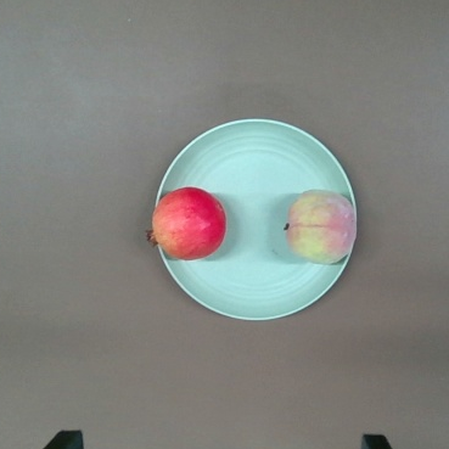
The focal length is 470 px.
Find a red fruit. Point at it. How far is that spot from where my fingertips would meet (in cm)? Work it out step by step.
Where the fingertips would meet: at (226, 444), depth: about 16.4 cm
Red fruit: at (187, 217), depth: about 47.3 cm
Forward = object depth - fingertip depth = 47.3 - 16.4 = 30.9 cm
Right of the fingertips: about -5.9 cm
Down from the fingertips: about -11.6 cm
Distance = sqrt(forward^2 + right^2 + down^2) = sqrt(30.9^2 + (-5.9)^2 + (-11.6)^2) = 33.5 cm
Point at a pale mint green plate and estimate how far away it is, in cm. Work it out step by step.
Location: (256, 164)
Edges: (255, 119), (255, 319)
Size in the image = 319 - 119 = 200 px
Actual size: about 22.5 cm
Distance = focal length * actual size / size in the image = 470 * 22.5 / 200 = 52.9 cm
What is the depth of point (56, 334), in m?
0.59
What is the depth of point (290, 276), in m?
0.56
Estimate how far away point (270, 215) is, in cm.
54.4
